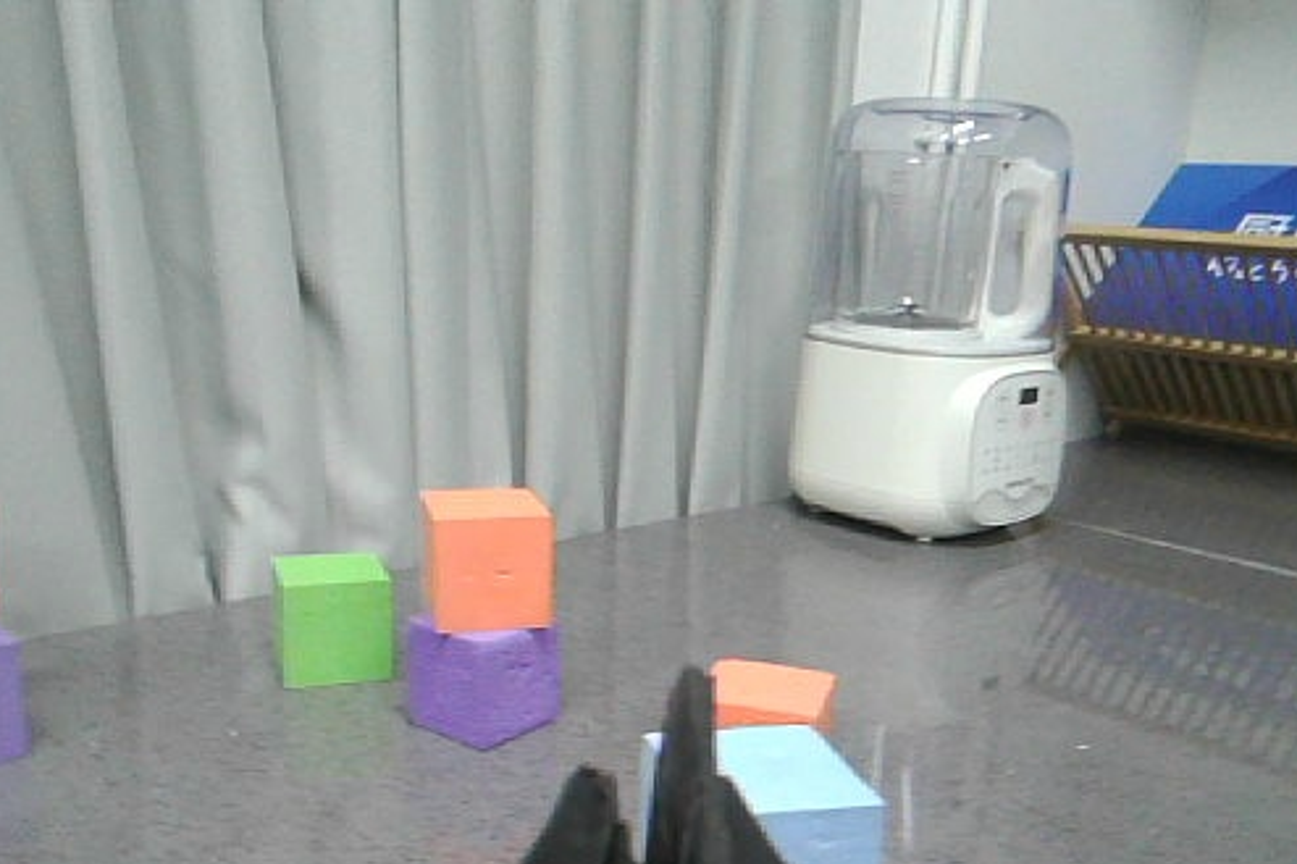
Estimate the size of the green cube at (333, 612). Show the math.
Real size ~ 7.5 cm
Edge pixels: (332, 556), (336, 684)
Size in the image = sqrt((336 - 332)**2 + (684 - 556)**2) = 128 px
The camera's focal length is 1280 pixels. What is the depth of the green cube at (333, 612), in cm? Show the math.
Depth = focal length * real size / size in the image = 1280 * 7.5 / 128 = 75.0 cm
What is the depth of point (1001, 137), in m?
1.089
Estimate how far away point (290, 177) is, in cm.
85.7
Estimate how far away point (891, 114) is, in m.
1.093
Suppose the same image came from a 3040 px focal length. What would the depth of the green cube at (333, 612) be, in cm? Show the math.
Depth = focal length * real size / size in the image = 3040 * 7.5 / 128 = 178.1 cm
